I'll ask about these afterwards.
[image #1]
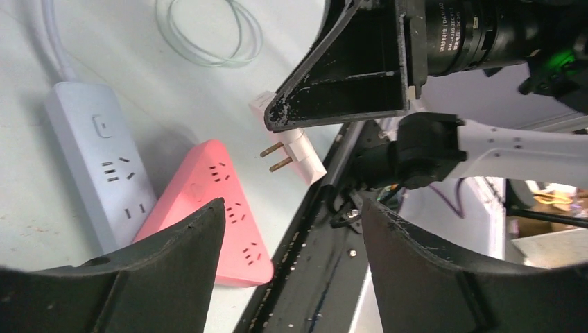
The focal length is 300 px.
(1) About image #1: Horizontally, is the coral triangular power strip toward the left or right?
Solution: Left.
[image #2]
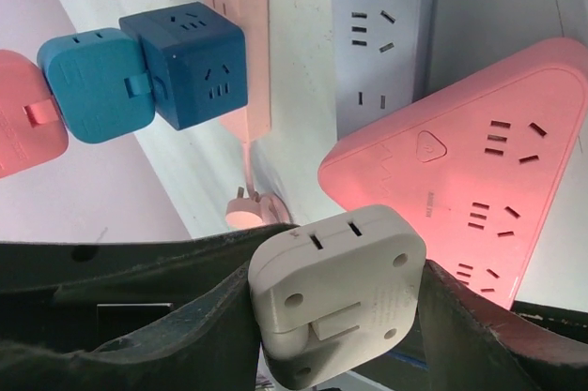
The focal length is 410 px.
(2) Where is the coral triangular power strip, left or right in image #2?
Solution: Right.
